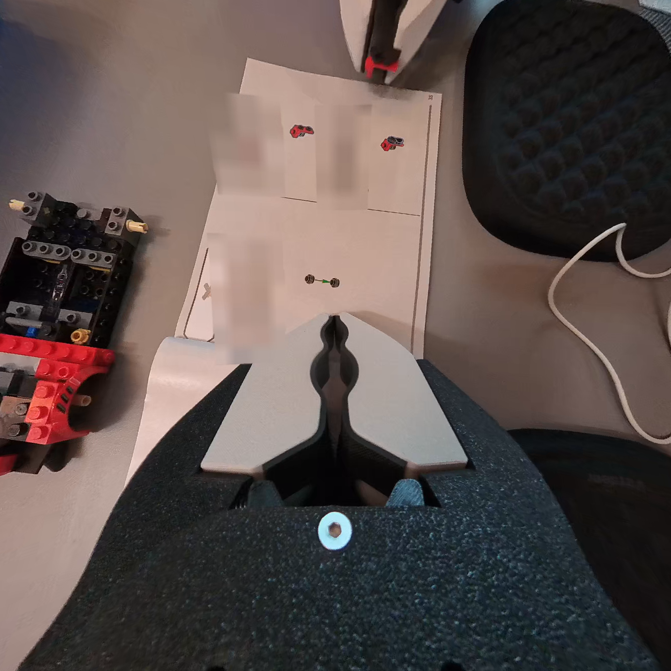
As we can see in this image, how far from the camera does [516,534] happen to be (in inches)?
2.06

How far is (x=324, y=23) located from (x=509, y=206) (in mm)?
184

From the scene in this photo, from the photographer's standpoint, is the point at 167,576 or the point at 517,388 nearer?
the point at 167,576

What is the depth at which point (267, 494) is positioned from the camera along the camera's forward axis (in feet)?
0.192

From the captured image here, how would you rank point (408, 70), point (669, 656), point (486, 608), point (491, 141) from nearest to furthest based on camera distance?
point (486, 608)
point (669, 656)
point (491, 141)
point (408, 70)

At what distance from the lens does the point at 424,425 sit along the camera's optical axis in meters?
0.073

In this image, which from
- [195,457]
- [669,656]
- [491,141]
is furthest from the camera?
[491,141]

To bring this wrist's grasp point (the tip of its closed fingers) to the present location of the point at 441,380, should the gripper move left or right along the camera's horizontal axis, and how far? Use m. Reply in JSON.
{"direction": "right", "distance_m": 0.033}

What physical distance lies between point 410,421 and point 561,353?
128 mm

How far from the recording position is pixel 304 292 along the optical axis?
152 mm

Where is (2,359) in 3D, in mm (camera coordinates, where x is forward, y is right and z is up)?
(125, -148, -10)

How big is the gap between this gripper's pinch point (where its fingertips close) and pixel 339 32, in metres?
0.206

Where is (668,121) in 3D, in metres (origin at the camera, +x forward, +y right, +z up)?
(0.164, 0.194, 0.124)

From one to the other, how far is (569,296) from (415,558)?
0.173 m

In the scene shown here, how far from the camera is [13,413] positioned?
11.2 cm

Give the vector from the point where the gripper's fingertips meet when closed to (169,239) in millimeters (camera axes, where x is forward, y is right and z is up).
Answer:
(12, -92, 44)

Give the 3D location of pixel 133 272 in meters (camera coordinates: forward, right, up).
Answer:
(0.151, -0.109, 0.034)

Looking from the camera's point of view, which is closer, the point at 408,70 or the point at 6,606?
the point at 6,606

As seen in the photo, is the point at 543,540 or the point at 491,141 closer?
the point at 543,540

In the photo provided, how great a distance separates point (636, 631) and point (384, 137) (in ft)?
0.856

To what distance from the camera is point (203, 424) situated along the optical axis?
2.93 inches

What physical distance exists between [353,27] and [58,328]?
20.9cm

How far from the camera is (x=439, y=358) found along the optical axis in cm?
14.8

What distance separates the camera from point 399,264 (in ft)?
0.517

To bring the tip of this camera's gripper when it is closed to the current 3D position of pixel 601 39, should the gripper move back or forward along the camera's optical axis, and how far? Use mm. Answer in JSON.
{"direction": "forward", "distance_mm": 32}

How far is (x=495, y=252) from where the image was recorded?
16.3 centimetres

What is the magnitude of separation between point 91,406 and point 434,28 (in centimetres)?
31.9
